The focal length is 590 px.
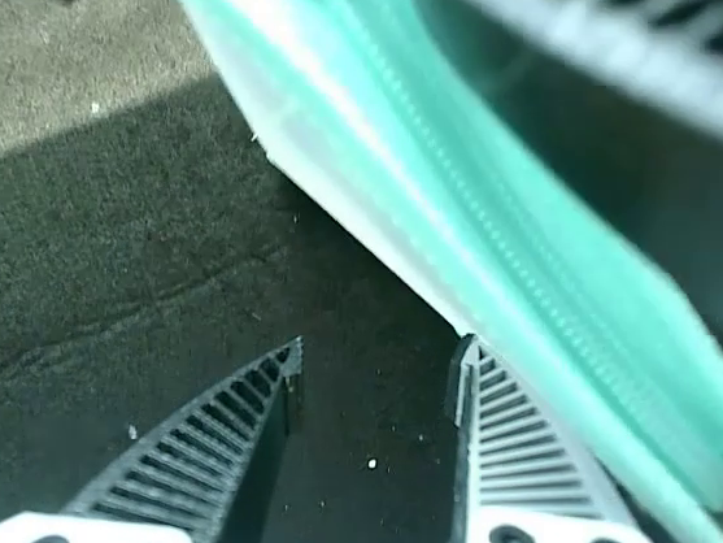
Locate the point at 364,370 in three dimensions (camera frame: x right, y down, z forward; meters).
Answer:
(0.001, 0.046, 0.273)

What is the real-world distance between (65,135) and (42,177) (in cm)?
2.3

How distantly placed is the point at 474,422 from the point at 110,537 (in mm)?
58

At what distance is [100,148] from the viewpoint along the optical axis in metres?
0.279

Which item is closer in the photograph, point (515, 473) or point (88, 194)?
point (515, 473)

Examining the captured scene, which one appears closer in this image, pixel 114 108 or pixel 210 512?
pixel 210 512

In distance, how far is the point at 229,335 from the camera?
273 millimetres

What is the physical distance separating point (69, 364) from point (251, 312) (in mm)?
87

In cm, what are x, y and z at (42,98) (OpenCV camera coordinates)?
(-15.4, -8.3, 28.0)

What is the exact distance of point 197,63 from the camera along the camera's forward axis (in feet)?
0.925

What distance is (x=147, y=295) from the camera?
0.901 ft

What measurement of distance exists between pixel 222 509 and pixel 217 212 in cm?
20.9

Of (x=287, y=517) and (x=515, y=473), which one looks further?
(x=287, y=517)

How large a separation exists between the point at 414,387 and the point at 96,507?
7.96 inches

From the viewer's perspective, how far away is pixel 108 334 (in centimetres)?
27.3

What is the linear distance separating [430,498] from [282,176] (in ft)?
0.535

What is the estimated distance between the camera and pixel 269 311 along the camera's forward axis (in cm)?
27.5

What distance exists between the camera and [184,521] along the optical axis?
8.1 centimetres

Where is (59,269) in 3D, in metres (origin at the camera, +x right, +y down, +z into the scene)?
(-0.142, -0.001, 0.275)

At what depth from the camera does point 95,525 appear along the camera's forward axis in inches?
2.93

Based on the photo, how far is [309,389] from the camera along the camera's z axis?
27.2cm
